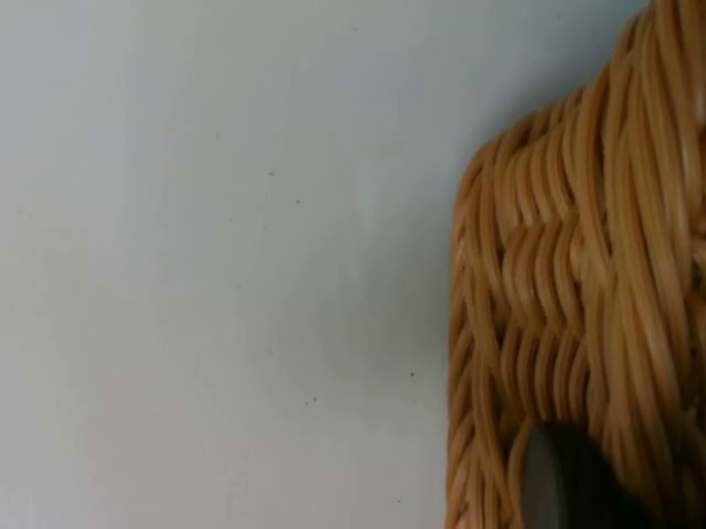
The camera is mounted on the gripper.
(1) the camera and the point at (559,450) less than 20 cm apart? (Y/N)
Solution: Y
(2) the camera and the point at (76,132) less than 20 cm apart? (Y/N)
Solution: Y
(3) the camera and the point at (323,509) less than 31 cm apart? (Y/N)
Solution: Y
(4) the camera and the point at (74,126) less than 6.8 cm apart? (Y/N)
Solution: N
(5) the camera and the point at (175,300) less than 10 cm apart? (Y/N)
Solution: N
